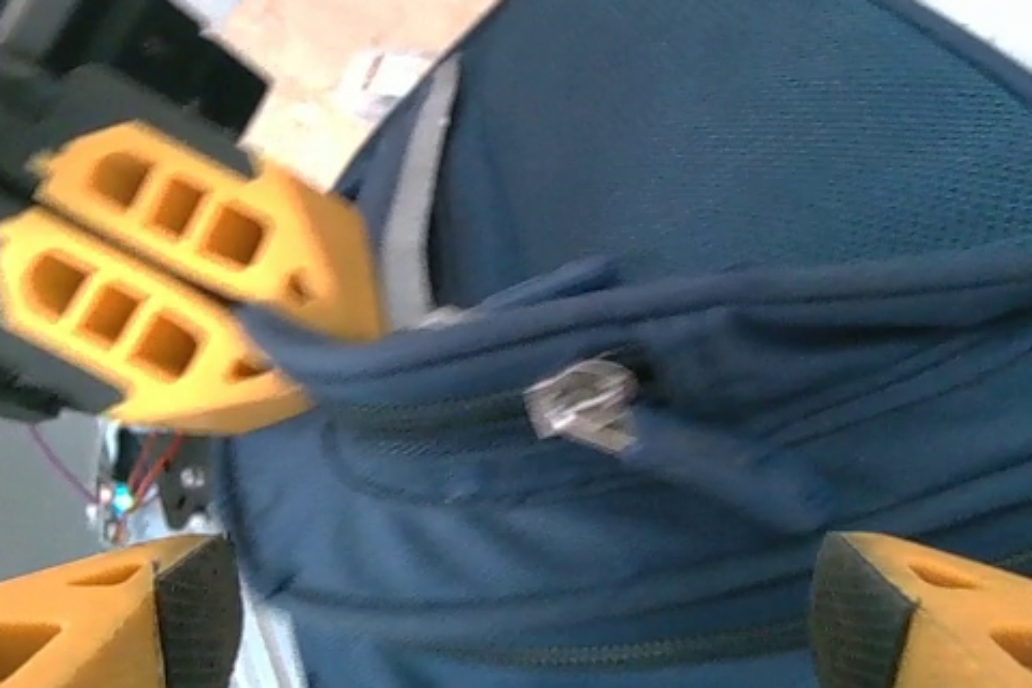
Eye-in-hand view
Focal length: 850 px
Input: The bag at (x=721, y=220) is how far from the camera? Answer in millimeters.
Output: 171 millimeters.
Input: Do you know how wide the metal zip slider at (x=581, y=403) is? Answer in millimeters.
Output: 14 millimeters.
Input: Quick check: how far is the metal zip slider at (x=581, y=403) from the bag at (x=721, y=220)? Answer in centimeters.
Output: 7.2 centimeters.
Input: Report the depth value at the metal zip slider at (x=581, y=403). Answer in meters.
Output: 0.113 meters.
